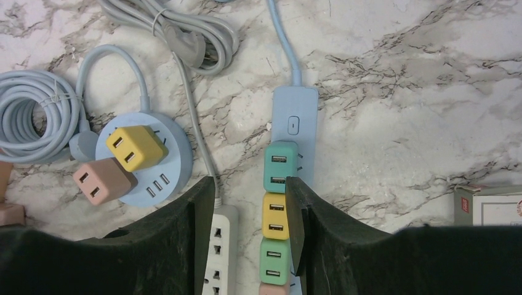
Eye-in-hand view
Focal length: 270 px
If the plug at (138, 150) and the white power strip at (221, 261) traded places, would the white power strip at (221, 261) end up to the left or right of the plug at (138, 150)?
[1] left
[2] right
-> [1] left
A pointer held at the plug at (138, 150) should indicate the white power strip at (221, 261). Which way in the image does it aim horizontally, right or left?
[1] left
[2] right
-> [2] right
